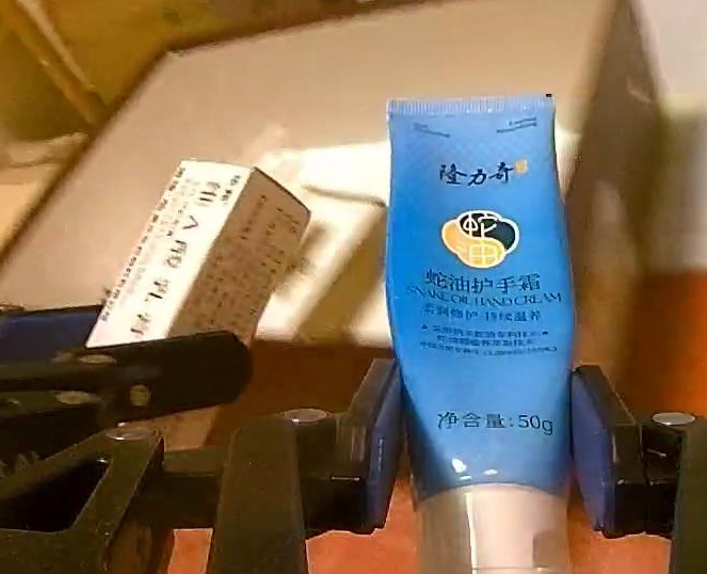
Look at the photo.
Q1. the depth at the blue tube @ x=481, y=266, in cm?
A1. 16.0 centimetres

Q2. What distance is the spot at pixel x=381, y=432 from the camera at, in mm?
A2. 115 millimetres

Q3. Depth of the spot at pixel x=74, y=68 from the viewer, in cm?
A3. 146.0 centimetres

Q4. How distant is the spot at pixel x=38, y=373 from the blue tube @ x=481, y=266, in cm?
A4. 9.4 centimetres

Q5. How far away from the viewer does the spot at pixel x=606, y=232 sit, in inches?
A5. 12.6 inches

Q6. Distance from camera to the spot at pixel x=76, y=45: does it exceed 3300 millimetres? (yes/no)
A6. no

